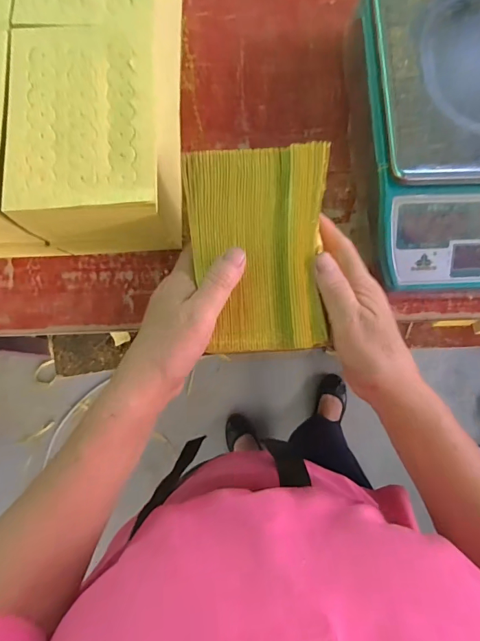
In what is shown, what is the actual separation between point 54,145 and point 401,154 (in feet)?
0.956

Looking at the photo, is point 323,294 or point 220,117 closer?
point 323,294

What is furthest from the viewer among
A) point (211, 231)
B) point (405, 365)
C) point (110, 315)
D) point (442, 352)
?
point (442, 352)

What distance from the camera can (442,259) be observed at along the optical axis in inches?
15.08

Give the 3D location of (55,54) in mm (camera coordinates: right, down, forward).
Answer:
(-151, -221, 345)

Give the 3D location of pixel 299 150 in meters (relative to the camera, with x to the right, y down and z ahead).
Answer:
(0.049, -0.136, 0.315)

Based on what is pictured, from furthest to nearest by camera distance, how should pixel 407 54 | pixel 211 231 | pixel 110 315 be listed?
1. pixel 110 315
2. pixel 407 54
3. pixel 211 231

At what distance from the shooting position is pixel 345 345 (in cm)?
29.3

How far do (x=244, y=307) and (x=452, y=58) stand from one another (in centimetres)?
31.3

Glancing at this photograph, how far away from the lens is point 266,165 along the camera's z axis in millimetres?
321

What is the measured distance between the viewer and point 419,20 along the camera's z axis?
36.0 centimetres

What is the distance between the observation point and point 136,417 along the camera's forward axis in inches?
11.55

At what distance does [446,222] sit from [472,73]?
0.463 feet

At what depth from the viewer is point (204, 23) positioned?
1.586 ft

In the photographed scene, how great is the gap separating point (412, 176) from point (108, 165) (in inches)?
10.18

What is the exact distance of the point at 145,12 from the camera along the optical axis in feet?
1.148

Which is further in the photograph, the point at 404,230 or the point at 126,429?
the point at 404,230

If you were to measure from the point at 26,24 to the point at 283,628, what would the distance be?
46.5 centimetres

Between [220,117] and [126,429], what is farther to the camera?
[220,117]

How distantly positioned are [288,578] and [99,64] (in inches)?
15.56

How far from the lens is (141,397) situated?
0.288 metres

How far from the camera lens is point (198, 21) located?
1.586 feet

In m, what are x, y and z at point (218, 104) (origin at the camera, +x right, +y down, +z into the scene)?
(-0.023, -0.255, 0.472)
